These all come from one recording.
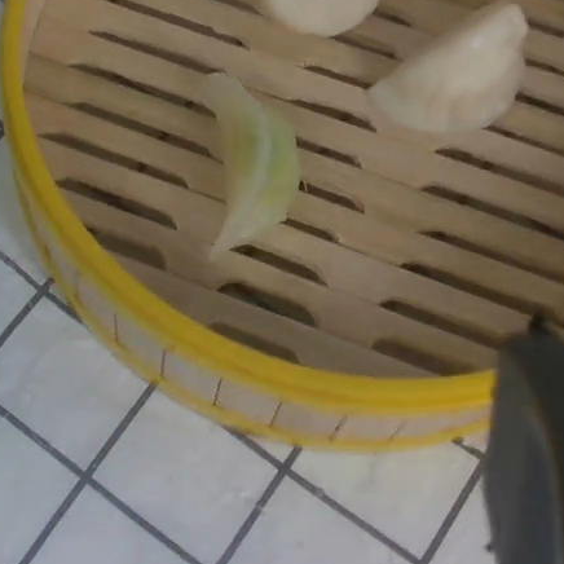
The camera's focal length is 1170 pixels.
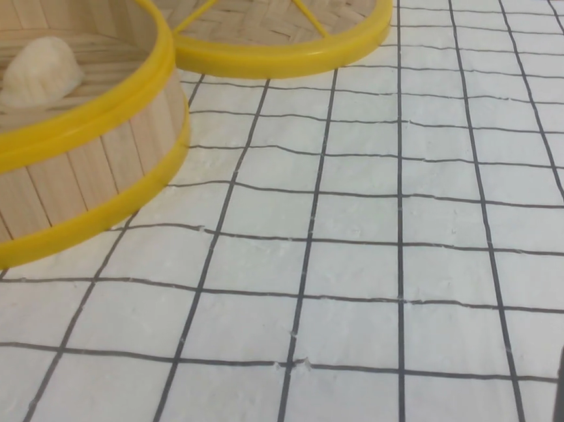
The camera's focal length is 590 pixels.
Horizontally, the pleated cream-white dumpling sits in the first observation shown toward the right.
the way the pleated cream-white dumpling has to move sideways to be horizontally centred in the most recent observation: right.
